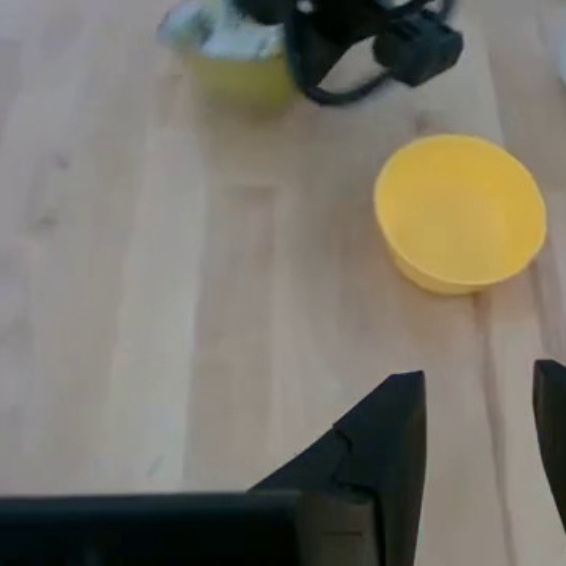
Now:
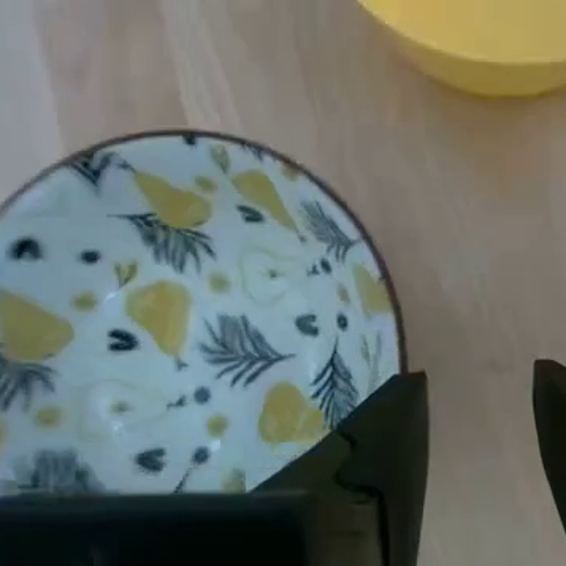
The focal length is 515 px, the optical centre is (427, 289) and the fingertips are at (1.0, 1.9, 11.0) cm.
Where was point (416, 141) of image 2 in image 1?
[387, 305]
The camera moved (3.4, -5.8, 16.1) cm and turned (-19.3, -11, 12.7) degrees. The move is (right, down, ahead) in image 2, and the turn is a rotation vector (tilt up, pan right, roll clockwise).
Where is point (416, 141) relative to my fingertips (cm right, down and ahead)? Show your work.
Same point in image 1: (387, 305)
Lens distortion: small
With the camera's turn undone = (387, 305) rotated by (19.3, 11, -12.7) degrees = (471, 125)
Shift in x = 471 - 416 = 55 px
Pixels from centre = 471 - 427 = 44 px
Depth = (focal length * move right - pixels from centre * move ahead) / shift = (515 * 3.4 - 44 * 16.1) / 55 = (1751 - 708.4) / 55 = 1042.6 / 55 = 19.0 cm
Right of the camera = (x - centre x) * depth / focal length = (416 - 427) * 19.0 / 515 = -0.4 cm
Down from the camera = (y - centre y) * depth / focal length = (141 - 289) * 19.0 / 515 = -5.5 cm
From the fingertips = (right, down, depth) - fingertips = (-0.4, -5.5, 19.0) - (1.0, 1.9, 11.0) = (-1.4, -7.4, 8.0) cm
Between the fingers? no
